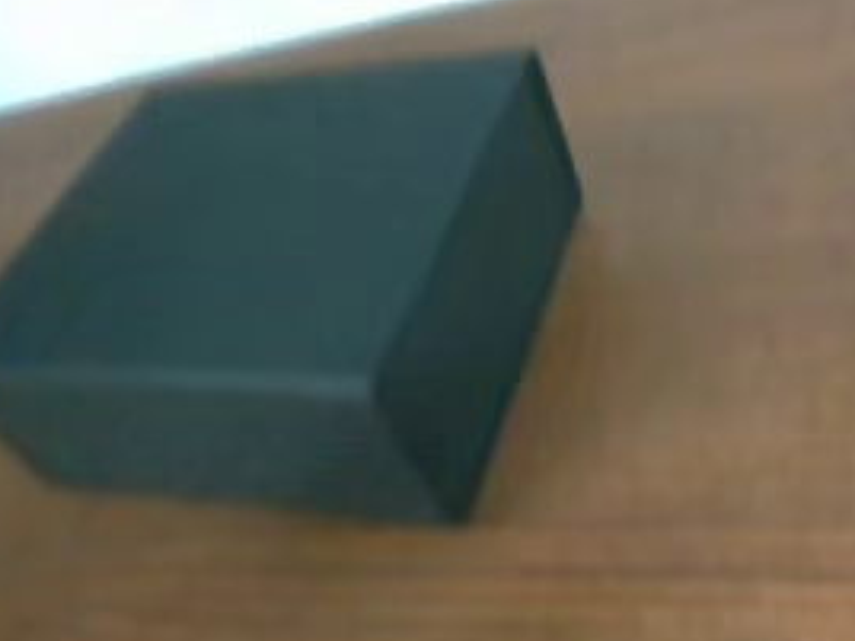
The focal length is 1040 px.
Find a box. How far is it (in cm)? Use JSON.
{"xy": [247, 336], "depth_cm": 35.3}
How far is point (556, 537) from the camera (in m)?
0.369
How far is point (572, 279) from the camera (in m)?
0.452
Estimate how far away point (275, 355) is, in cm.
34.1
